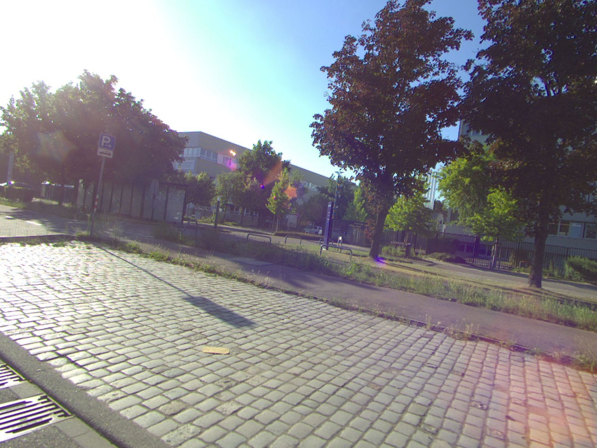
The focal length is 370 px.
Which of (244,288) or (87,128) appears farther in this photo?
(87,128)

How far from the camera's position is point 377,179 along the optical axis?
16336mm

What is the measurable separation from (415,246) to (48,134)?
34421mm

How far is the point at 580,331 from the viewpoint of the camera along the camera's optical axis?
21.6ft

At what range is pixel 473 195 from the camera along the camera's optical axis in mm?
36308

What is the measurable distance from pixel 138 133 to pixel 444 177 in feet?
104

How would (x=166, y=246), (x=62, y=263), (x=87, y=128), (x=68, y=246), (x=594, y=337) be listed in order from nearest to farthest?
(x=594, y=337), (x=62, y=263), (x=68, y=246), (x=166, y=246), (x=87, y=128)

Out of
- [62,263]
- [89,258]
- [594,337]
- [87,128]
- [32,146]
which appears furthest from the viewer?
[32,146]

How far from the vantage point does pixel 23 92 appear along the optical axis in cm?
2895

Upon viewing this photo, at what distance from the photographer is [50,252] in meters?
9.28

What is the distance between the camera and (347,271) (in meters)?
10.5

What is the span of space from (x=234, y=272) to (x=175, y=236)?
6354 millimetres

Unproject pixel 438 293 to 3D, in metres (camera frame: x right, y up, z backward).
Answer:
(3.42, -1.63, -8.75)

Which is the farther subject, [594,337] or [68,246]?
[68,246]

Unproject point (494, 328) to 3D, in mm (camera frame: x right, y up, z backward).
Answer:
(3388, -1741, -6157)

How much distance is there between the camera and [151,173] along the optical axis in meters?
24.8

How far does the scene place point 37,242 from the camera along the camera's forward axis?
1022 cm

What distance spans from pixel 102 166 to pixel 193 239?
51.4 ft

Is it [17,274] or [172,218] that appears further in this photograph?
[172,218]

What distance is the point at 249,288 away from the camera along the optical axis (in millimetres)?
7758

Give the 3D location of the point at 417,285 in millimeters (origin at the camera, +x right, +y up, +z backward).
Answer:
(3127, -1558, -9482)

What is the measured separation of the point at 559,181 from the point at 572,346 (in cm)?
909

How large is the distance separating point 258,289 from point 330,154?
11431 millimetres
